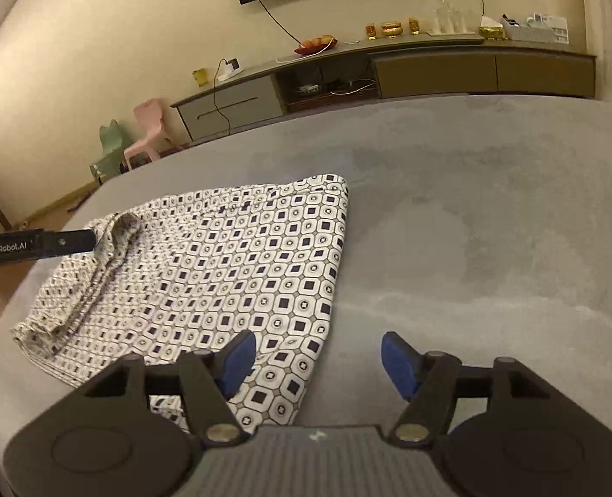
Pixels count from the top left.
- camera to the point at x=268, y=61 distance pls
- 171 cm
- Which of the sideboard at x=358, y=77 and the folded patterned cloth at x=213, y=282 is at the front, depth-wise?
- the folded patterned cloth
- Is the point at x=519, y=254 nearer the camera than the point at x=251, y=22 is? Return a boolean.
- true
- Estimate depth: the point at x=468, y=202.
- 26 cm
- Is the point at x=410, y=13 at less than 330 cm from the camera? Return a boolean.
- true
